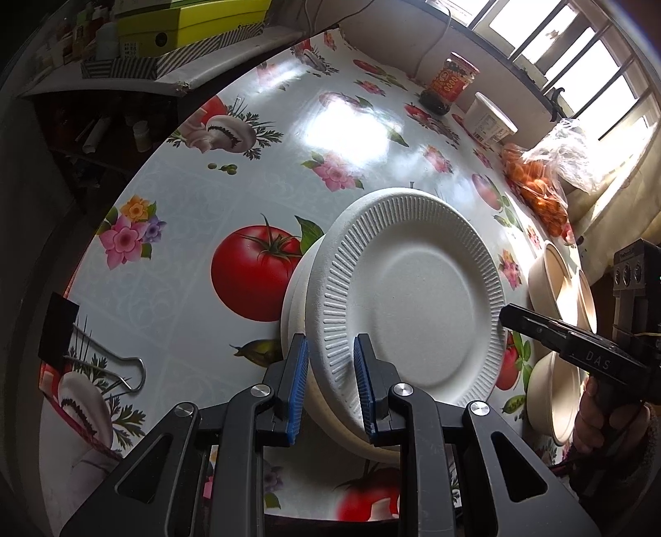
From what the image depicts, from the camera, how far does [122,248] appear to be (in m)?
0.131

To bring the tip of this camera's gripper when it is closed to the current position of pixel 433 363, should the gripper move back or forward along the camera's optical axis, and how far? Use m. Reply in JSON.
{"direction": "forward", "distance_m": 0.021}

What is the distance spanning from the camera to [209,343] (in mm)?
134

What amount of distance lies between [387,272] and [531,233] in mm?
391

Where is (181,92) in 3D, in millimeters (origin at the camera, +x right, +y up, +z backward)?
(-192, 241, -222)

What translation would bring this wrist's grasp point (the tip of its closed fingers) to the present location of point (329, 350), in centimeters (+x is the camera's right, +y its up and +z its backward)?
(0.1, 0.0, 1.2)

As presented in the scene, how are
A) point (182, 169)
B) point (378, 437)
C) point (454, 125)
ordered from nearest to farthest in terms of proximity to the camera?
point (378, 437), point (182, 169), point (454, 125)

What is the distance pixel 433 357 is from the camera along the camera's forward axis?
0.153 m

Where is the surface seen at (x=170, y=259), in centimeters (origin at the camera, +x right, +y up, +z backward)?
(-10.3, 1.2, -14.3)

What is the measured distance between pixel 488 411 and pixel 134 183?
0.807 feet

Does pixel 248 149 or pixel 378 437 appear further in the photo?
pixel 248 149

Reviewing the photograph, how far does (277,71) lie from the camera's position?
250 millimetres

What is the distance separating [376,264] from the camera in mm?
153

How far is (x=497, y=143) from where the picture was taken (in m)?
0.501

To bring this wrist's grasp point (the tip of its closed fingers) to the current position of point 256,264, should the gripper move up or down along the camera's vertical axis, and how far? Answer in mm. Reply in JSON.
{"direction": "up", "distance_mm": 43}

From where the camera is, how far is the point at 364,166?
23.6 cm

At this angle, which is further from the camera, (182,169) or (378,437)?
(182,169)

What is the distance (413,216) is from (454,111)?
526 mm

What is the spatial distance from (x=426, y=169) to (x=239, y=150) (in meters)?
0.217

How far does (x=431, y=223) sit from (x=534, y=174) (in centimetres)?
45.9

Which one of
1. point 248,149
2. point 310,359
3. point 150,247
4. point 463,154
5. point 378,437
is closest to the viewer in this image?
point 378,437

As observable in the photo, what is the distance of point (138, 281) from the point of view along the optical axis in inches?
5.10

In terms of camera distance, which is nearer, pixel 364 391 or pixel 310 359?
pixel 364 391

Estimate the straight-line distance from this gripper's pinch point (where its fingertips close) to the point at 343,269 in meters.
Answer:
0.040

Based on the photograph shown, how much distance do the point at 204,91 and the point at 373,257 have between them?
0.363 meters

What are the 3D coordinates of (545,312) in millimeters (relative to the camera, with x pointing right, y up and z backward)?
(266, -43, -224)

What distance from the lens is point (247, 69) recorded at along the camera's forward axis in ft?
1.081
